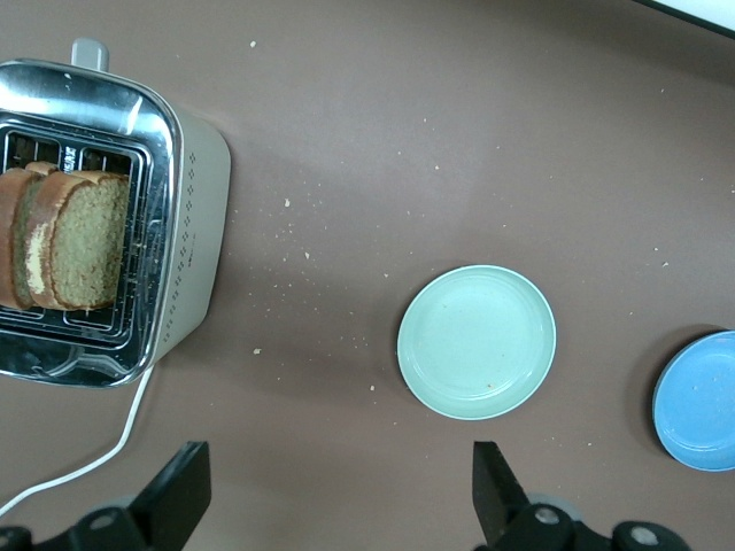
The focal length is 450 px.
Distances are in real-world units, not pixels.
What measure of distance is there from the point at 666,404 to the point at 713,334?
0.109 m

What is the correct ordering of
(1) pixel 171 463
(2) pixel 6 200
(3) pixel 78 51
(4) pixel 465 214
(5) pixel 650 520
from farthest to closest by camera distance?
(5) pixel 650 520, (4) pixel 465 214, (3) pixel 78 51, (2) pixel 6 200, (1) pixel 171 463

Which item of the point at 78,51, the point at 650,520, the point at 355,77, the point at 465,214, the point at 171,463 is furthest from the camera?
the point at 650,520

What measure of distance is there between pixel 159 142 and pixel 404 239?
0.294 metres

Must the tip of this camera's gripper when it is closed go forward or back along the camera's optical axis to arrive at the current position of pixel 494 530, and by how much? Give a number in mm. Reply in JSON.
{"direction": "back", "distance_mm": 45}

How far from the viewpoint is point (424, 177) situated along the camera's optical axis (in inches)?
20.82

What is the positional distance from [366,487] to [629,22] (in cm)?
66.0

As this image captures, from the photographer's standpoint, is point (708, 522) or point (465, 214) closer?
point (465, 214)

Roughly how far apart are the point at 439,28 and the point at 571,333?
1.333 feet

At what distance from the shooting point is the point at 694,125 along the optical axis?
0.538 m

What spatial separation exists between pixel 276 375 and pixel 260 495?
0.557 ft

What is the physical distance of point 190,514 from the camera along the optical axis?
0.134 metres

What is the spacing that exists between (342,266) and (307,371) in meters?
0.140

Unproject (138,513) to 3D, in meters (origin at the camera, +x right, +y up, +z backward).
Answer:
(-0.059, -0.059, -0.111)

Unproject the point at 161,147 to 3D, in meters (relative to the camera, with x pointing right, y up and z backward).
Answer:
(-0.158, 0.100, -0.333)

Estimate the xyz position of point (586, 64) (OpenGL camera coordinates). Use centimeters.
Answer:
(25.3, 25.3, -51.8)

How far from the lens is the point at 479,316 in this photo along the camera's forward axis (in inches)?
21.97

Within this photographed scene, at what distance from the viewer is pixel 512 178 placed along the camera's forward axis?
53.6cm

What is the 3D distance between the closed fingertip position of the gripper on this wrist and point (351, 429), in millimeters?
436

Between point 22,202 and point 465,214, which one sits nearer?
point 22,202

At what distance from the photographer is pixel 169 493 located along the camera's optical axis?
11.9 centimetres

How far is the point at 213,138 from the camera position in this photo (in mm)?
449

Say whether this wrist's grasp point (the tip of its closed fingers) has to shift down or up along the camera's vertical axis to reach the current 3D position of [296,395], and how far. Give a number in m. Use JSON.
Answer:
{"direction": "down", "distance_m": 0.084}

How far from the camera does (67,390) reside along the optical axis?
543mm

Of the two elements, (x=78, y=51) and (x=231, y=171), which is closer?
(x=78, y=51)

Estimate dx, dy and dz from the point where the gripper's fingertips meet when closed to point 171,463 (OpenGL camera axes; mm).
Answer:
(-49, 8, 33)

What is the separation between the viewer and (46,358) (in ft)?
1.158
